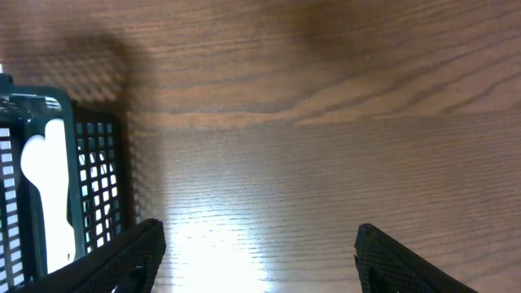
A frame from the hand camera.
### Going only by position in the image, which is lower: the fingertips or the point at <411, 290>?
The point at <411, 290>

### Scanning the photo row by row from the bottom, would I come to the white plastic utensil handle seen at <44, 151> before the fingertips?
No

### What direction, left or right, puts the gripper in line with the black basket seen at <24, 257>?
Left

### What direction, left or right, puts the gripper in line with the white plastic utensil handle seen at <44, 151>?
Left

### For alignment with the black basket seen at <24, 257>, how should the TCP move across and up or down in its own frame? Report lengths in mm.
Left by 238 mm / down by 144 mm

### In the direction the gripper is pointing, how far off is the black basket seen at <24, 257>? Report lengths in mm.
122 mm

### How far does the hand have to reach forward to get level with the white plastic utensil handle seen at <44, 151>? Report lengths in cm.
16.3 cm

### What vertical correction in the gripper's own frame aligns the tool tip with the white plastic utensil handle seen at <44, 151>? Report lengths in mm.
Down by 44 mm

